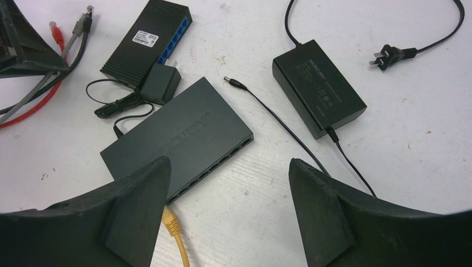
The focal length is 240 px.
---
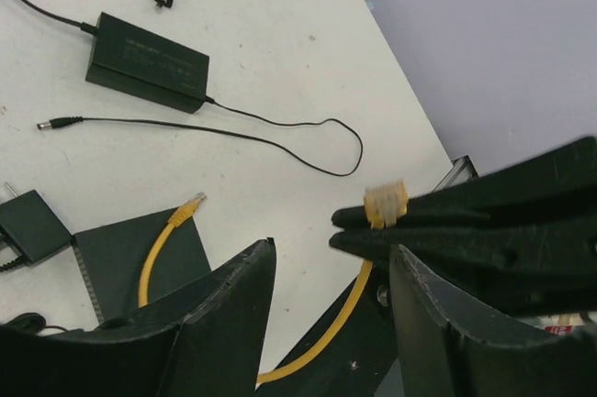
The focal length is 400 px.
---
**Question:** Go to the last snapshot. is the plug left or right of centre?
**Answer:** left

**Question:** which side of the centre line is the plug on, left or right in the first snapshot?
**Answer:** right

